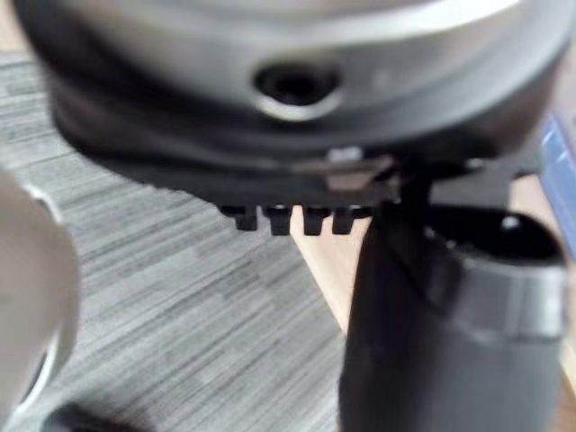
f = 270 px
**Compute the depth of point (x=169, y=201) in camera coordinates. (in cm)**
47.8

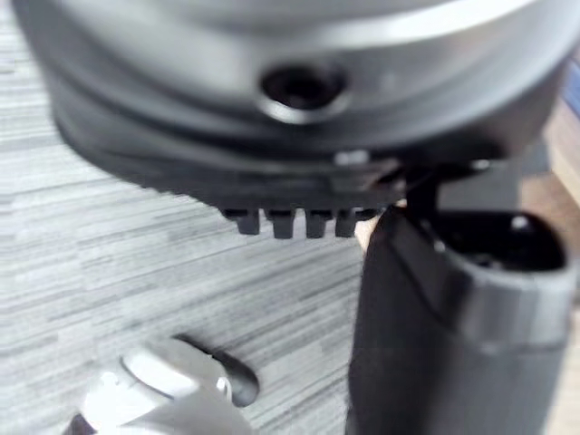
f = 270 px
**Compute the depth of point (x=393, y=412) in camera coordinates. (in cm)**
6.1

